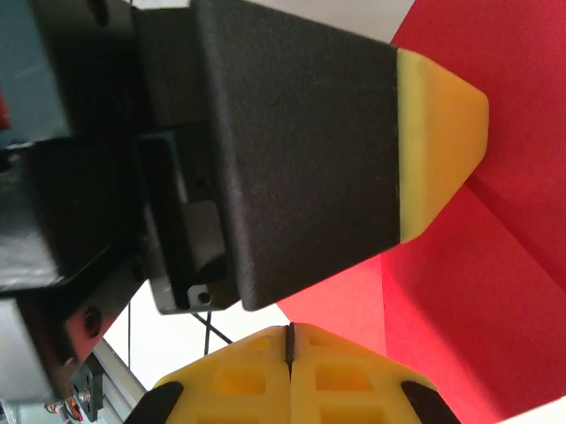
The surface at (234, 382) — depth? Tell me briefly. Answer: Looks like 72 mm.
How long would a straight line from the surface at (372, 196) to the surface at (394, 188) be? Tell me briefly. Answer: Best guess: 5 mm.
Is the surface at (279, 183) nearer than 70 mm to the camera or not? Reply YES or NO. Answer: YES
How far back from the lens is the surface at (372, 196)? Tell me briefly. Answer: 64 mm, roughly.
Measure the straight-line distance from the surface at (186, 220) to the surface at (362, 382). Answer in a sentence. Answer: I get 49 mm.
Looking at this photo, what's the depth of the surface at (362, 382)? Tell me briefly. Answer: 69 mm or so.
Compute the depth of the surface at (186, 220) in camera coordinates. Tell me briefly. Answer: Roughly 76 mm from the viewpoint.
